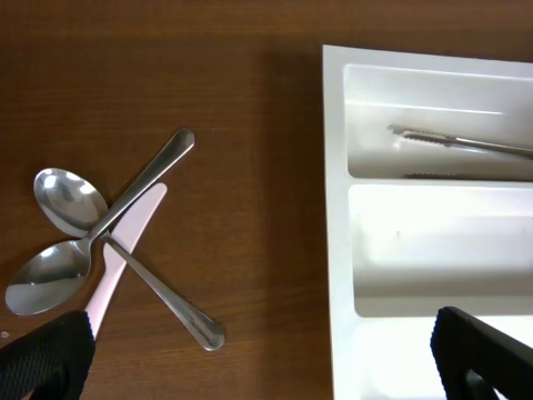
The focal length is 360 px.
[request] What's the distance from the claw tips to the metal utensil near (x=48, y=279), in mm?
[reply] 234
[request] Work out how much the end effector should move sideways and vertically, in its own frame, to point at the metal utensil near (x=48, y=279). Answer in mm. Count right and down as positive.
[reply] [-160, 96]
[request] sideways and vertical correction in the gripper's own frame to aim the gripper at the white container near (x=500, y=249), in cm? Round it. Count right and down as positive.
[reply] [21, 11]
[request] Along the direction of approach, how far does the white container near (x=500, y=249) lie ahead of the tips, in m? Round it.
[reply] 0.20
